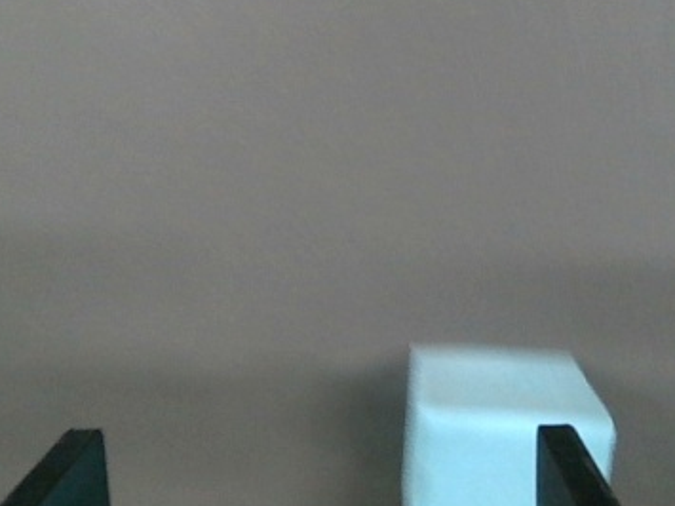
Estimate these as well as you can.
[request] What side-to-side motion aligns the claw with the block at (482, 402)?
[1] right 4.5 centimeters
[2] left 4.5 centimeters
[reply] 1
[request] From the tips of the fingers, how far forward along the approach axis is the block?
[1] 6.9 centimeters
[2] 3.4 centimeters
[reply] 1
